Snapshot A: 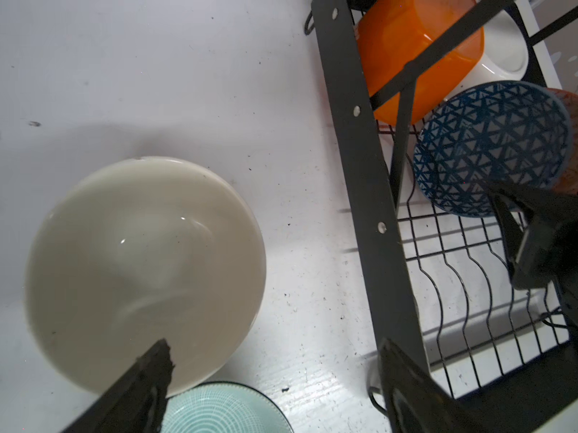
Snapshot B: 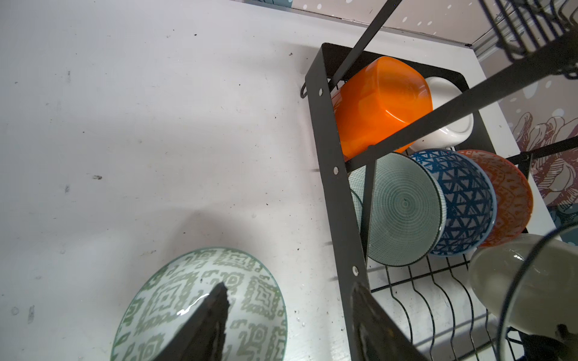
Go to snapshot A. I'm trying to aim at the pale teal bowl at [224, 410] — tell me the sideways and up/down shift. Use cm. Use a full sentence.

The in-plane displacement between the gripper axis and the pale teal bowl at [224, 410] amounts to 3.4 cm left and 11.3 cm down.

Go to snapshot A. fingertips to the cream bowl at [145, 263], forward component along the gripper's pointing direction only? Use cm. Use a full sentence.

The cream bowl at [145, 263] lies ahead of the gripper tips, along the gripper axis, by 8.2 cm.

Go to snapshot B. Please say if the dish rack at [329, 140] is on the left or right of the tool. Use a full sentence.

Measured against the claw, the dish rack at [329, 140] lies right.

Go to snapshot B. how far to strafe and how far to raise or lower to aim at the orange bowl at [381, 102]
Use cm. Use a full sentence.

Aiming the tool tip at the orange bowl at [381, 102] without moving forward requires 9.9 cm right and 5.7 cm up.

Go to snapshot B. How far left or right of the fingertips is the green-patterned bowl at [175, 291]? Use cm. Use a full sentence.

The lateral move that lines the hand up with the green-patterned bowl at [175, 291] is 9.7 cm left.

